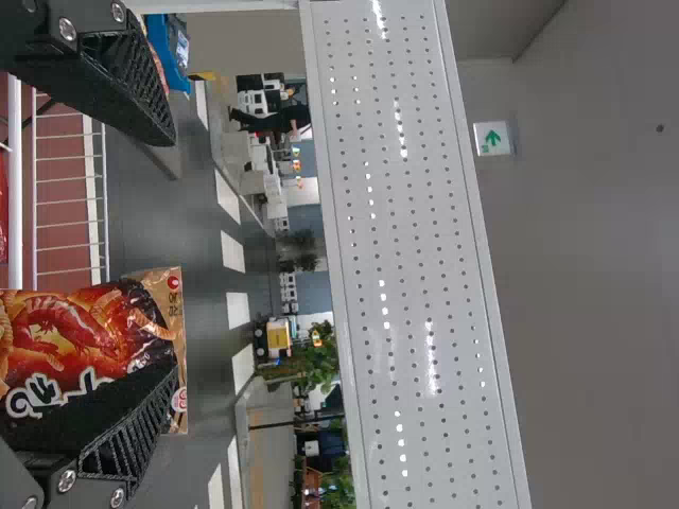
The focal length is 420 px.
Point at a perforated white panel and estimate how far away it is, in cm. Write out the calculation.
Pixel: (414, 256)
Edge pixels: (329, 265), (487, 245)
Apparent size = sqrt((487 - 329)^2 + (265 - 245)^2) = 159 px
Real size ≈ 18.8 cm
Depth = focal length * real size / apparent size = 420 * 18.8 / 159 = 49.7 cm
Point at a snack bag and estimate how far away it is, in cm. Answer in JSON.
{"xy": [86, 330], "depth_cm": 38.0}
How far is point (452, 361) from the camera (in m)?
0.47
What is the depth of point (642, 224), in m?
1.66
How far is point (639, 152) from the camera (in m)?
1.66
